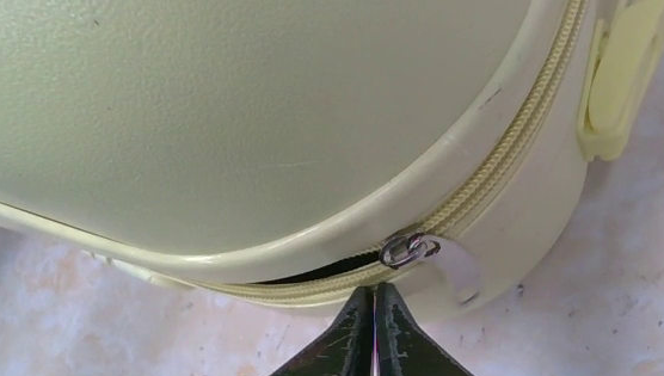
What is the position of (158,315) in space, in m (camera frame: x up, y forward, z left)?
(-0.089, 0.367, 0.119)

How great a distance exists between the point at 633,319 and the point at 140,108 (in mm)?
205

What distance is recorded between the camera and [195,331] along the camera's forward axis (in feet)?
1.12

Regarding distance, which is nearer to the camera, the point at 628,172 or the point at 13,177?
the point at 13,177

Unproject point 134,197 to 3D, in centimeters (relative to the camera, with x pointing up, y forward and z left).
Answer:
(-0.2, 11.5, 4.1)

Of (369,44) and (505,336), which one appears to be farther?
(505,336)

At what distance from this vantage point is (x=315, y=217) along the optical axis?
11.8cm

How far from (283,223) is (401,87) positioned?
0.135ft

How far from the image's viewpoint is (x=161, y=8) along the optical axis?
0.09 meters

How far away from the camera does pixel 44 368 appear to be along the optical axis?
1.359ft

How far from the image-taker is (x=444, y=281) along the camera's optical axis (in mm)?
150

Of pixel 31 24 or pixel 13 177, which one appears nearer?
pixel 31 24

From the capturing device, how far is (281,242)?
4.81 inches

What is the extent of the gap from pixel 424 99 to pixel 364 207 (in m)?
0.03

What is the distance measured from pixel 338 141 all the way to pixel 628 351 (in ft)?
0.56

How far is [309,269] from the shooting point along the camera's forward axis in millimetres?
132

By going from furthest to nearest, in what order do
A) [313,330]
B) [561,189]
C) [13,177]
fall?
[313,330] → [561,189] → [13,177]

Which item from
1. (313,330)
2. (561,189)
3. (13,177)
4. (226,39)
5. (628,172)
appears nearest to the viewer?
(226,39)

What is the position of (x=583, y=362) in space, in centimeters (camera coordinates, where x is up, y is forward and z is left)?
(-7.5, 20.7, -10.8)

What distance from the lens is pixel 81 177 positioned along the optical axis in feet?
0.36

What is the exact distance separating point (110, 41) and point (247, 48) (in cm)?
2.2

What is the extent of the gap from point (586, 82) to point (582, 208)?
3.83 inches

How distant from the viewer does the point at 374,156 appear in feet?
0.36
